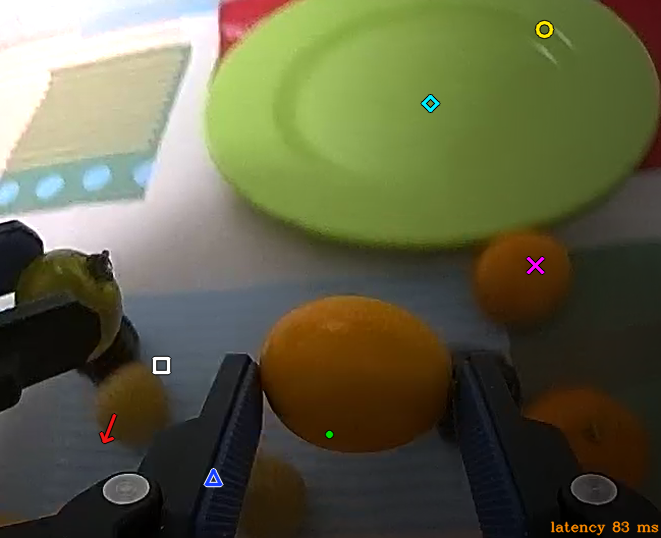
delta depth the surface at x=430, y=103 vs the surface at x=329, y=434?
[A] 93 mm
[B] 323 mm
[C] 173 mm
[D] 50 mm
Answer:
C
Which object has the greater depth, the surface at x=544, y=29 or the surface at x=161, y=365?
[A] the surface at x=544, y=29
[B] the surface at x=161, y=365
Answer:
A
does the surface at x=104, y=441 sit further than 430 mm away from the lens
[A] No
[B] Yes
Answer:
A
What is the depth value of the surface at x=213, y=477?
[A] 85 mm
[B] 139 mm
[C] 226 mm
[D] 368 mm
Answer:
A
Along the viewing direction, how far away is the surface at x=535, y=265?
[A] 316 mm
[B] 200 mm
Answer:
B
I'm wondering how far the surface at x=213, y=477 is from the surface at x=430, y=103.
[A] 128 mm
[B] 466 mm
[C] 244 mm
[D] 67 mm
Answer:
C
